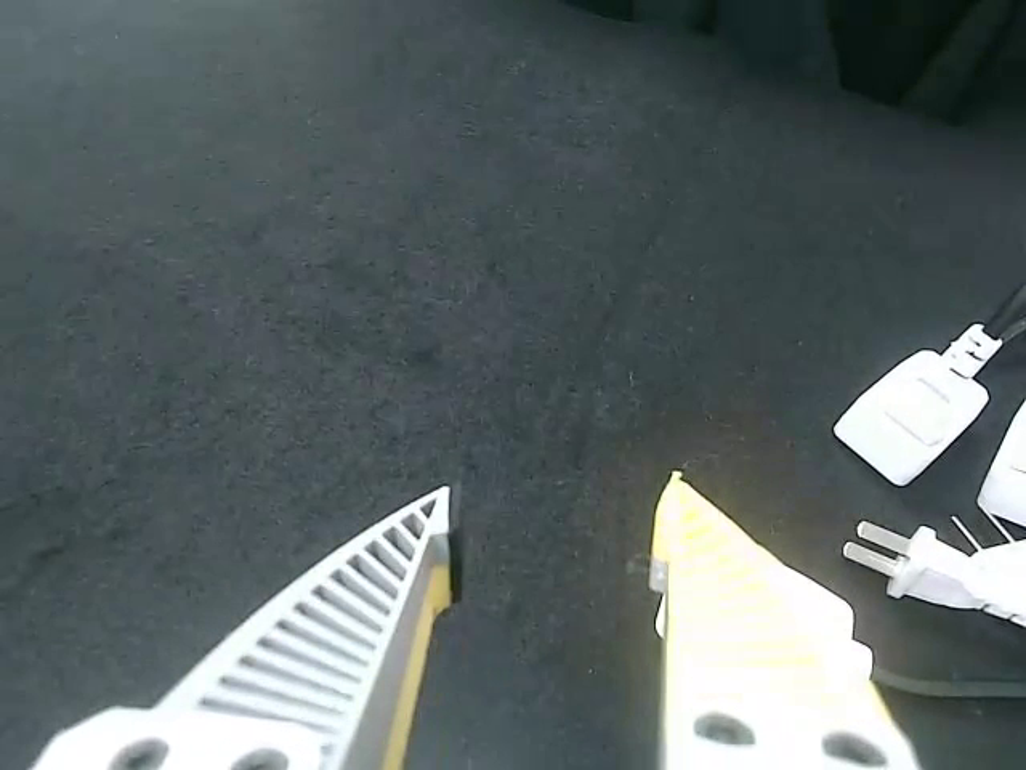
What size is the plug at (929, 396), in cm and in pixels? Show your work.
True span ≈ 5.5 cm
Endpoints: (865, 458), (991, 338)
Apparent span = √((991 - 865)² + (458 - 338)²) = 174 px
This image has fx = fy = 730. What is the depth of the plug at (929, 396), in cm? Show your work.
Distance from the camera = focal length · true span / apparent span = 730 · 5.5 / 174 = 23.1 cm
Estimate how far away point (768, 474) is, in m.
0.247
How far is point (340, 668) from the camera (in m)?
0.086
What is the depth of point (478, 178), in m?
0.323
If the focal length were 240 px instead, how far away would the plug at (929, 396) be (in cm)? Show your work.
Distance from the camera = focal length · true span / apparent span = 240 · 5.5 / 174 = 7.6 cm
